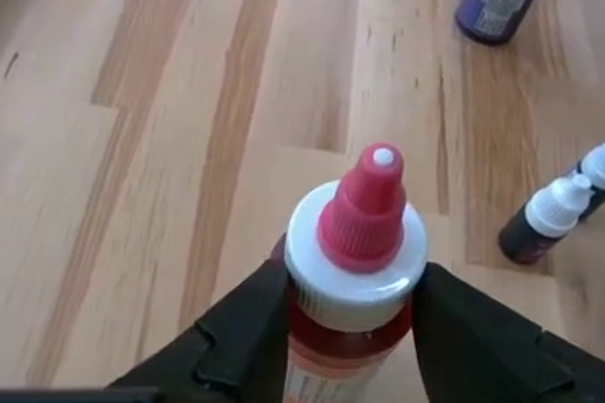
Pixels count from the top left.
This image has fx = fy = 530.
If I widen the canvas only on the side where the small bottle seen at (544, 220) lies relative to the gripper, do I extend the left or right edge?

right

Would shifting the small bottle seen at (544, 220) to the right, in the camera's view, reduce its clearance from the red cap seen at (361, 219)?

no

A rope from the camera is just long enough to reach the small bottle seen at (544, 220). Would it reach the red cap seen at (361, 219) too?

yes

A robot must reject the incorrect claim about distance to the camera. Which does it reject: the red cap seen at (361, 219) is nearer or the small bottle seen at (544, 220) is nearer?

the small bottle is nearer

